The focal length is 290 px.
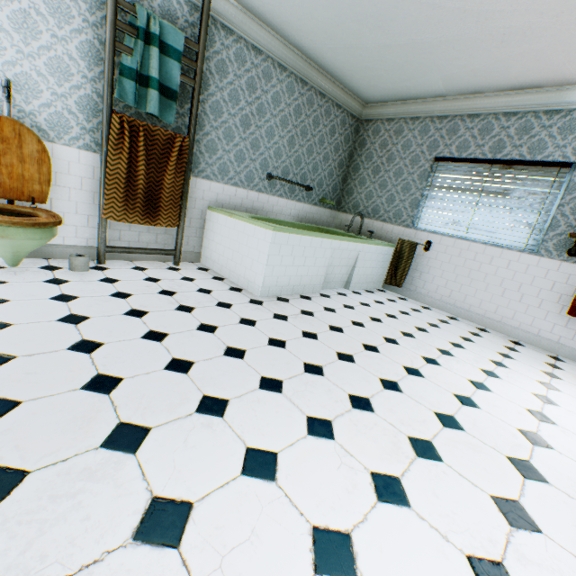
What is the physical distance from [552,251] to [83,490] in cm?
514

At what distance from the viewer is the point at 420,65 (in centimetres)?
381

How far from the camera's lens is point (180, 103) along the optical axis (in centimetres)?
345

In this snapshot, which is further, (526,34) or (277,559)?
(526,34)

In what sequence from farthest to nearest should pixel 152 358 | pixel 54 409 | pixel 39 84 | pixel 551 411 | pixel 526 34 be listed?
pixel 526 34 > pixel 39 84 > pixel 551 411 > pixel 152 358 > pixel 54 409

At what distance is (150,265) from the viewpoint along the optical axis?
143 inches

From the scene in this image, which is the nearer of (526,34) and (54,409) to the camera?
(54,409)

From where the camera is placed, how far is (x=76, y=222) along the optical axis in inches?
124

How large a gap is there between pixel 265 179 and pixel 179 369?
3.66 m

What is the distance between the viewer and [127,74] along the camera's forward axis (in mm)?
2877

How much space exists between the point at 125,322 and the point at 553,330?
4.99 meters

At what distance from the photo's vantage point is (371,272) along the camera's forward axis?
16.4 feet

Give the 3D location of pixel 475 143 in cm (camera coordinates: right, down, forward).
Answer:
(281, -217, 432)

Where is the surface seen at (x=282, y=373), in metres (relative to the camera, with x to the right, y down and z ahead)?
(-0.04, 0.58, 1.96)

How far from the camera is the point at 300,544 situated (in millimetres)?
981

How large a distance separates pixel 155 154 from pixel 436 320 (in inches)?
166

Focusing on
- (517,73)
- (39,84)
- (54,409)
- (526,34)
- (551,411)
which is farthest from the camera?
(517,73)

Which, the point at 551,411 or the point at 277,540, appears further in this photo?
the point at 551,411

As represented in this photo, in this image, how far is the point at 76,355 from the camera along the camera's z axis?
5.47 ft

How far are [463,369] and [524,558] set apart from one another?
68.8 inches

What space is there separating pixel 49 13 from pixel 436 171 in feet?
16.7

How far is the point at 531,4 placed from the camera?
253 cm

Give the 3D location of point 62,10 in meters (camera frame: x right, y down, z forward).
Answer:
(-2.01, -2.48, 2.57)
